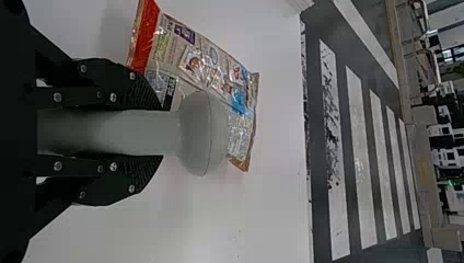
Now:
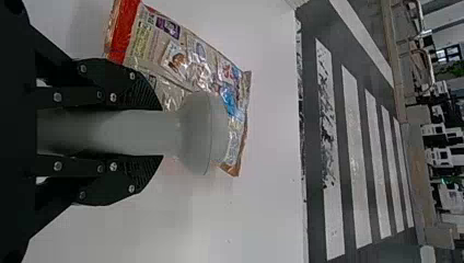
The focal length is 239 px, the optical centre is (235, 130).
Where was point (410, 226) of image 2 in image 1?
[417, 228]
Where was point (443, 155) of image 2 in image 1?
[450, 155]
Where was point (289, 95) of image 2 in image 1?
[294, 96]
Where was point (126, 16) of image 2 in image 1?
[148, 24]
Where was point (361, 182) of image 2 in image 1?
[366, 183]
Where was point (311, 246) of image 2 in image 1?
[316, 245]
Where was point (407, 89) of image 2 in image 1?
[413, 89]
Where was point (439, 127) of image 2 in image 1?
[446, 128]
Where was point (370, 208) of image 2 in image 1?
[375, 209]
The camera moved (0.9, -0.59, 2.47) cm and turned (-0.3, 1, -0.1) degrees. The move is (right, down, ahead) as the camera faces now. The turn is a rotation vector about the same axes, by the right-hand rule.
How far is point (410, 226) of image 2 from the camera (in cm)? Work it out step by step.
Match in image 1: (417, 228)
Lens distortion: small
Corrected for the turn = (417, 228) rotated by (0.3, -1, 0.1) degrees = (410, 226)
Disparity in x = 410 - 410 = 0 px, too small to triangulate
Estimated depth ≈ 468.1 cm
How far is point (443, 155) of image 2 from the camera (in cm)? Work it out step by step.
Match in image 1: (450, 155)
Lens distortion: small
Corrected for the turn = (450, 155) rotated by (0.3, -1, 0.1) degrees = (442, 154)
Disparity in x = 442 - 443 = -1 px, too small to triangulate
Estimated depth ≈ 704.8 cm
